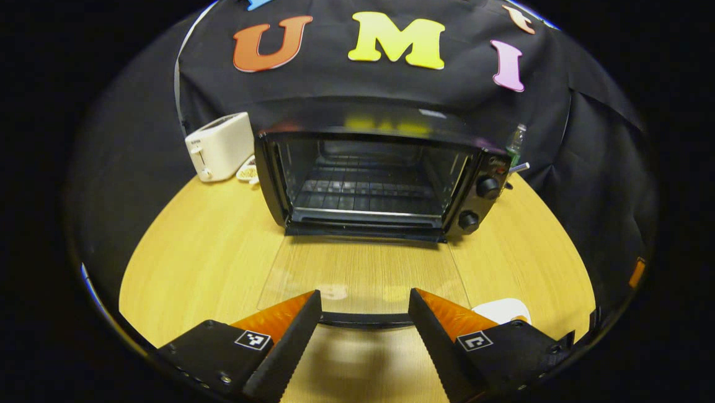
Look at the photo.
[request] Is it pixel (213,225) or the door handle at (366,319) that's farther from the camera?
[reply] Pixel (213,225).
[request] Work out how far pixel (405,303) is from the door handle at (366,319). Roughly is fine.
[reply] ~6cm.
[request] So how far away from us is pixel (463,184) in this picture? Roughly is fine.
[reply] ~23cm.
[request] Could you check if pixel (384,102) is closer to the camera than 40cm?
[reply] Nope.
